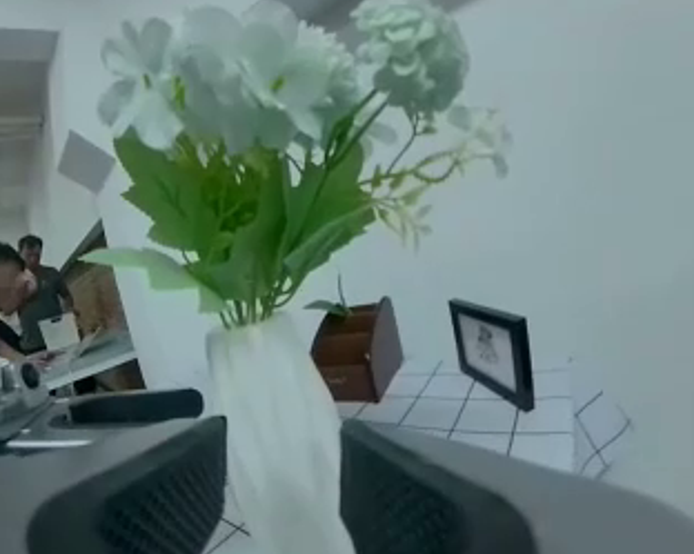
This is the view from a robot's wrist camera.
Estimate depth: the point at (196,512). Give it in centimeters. 8.3 cm
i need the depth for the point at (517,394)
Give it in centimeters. 37.2 cm
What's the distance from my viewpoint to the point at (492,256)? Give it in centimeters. 57.0 cm
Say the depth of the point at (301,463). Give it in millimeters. 150 mm
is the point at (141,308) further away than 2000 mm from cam no
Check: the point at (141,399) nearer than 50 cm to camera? yes
